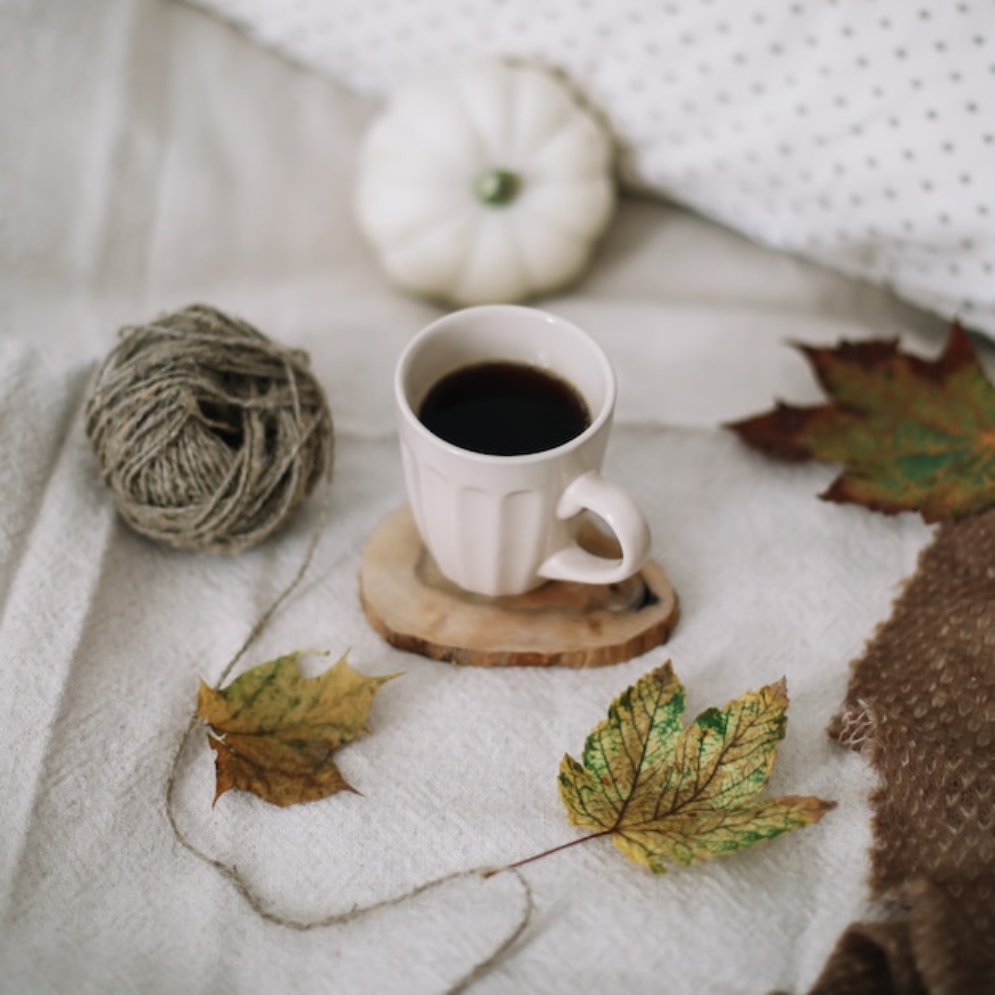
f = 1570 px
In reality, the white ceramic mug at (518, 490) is 7.4 centimetres wide.
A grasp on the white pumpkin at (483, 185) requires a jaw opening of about 11.3 centimetres.
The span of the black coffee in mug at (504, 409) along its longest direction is 6.2 centimetres.
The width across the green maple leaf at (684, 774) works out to 9.6 centimetres.
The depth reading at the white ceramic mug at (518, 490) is 54.4 centimetres.
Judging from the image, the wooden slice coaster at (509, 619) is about 12.0 centimetres long.
